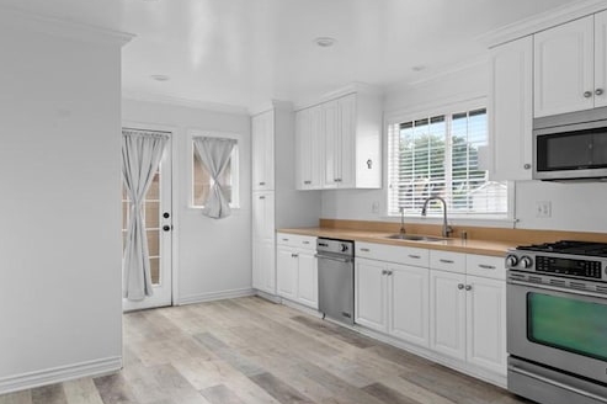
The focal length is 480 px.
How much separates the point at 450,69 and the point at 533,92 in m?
1.17

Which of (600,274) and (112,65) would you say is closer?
(600,274)

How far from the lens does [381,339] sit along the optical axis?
4.16 metres

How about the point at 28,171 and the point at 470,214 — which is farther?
the point at 470,214

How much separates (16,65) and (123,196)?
230 centimetres

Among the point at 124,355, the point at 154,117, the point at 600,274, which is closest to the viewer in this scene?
the point at 600,274

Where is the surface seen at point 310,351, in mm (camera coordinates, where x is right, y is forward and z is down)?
(65, 3920, 1222)

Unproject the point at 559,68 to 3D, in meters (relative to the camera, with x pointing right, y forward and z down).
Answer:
(1.63, 2.96, -0.85)

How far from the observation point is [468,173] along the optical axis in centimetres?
421

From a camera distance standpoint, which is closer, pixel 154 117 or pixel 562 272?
pixel 562 272

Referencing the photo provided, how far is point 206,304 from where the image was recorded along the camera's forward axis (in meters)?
5.72

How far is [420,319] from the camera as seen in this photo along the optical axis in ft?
12.0

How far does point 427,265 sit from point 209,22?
2.33 metres

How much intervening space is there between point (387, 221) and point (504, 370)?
7.43 feet

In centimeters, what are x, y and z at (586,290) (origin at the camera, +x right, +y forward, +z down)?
(155, 252, 48)

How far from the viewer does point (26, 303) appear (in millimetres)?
3286

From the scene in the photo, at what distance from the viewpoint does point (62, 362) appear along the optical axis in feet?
11.1

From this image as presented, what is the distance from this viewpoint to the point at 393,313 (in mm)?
3940

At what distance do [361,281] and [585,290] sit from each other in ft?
6.88

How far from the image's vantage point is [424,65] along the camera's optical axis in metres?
4.18

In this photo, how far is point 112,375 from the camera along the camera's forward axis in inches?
138

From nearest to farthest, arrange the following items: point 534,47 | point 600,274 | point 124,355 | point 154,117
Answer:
point 600,274, point 534,47, point 124,355, point 154,117

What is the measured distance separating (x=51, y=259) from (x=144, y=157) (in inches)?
92.3
